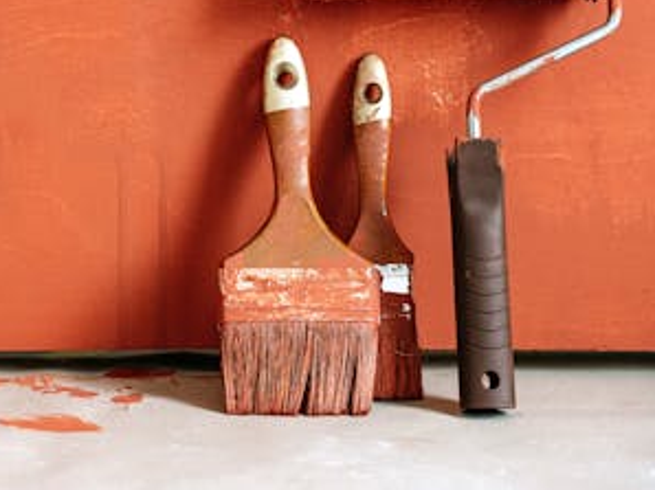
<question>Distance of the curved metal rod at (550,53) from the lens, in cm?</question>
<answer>100.9 centimetres.</answer>
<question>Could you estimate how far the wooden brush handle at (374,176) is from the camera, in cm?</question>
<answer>102.5 centimetres.</answer>
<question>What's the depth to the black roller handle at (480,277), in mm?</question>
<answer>945 millimetres.</answer>
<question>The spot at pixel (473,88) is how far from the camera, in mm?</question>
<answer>1032 millimetres.</answer>
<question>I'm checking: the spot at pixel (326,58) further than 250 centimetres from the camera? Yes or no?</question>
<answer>No.</answer>
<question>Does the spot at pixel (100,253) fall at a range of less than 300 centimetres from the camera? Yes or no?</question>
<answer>Yes.</answer>
